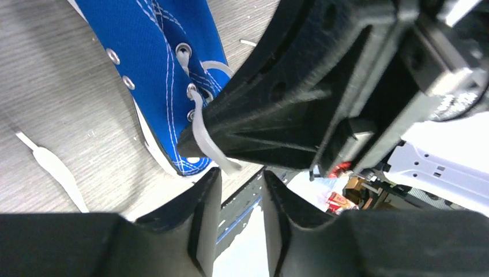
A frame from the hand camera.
Operator: How far and in which direction is the blue shoe from the gripper's fingertips? Give it as x, y, z in cm using camera axes x right, y down, z forward.
Robot: [-3.6, -6.5, -3.6]
Operator: Estimate the position of the metal eyelet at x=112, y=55 with respect to the gripper's fingertips: three numbers x, y, z in cm, camera axes x right, y down, z forward.
Robot: [-6.1, -6.0, -2.8]
